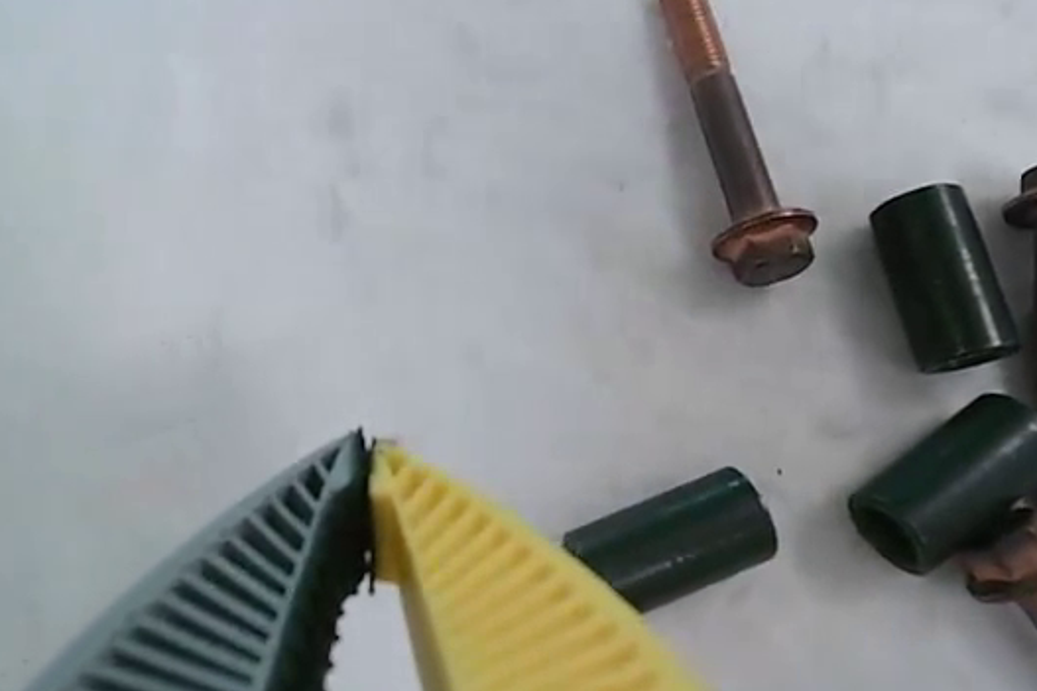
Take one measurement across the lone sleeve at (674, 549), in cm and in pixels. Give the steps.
Physical span ~ 1.9 cm
Endpoints: (653, 498), (692, 590)
Span in the image = sqrt((692 - 653)**2 + (590 - 498)**2) = 100 px
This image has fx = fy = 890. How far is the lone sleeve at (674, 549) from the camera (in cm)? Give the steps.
Depth = focal length * physical span / span in the image = 890 * 1.9 / 100 = 16.9 cm
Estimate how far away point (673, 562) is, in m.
0.171
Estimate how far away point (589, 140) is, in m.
0.211
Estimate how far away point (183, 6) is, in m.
0.232
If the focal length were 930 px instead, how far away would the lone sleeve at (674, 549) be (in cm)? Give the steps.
Depth = focal length * physical span / span in the image = 930 * 1.9 / 100 = 17.7 cm
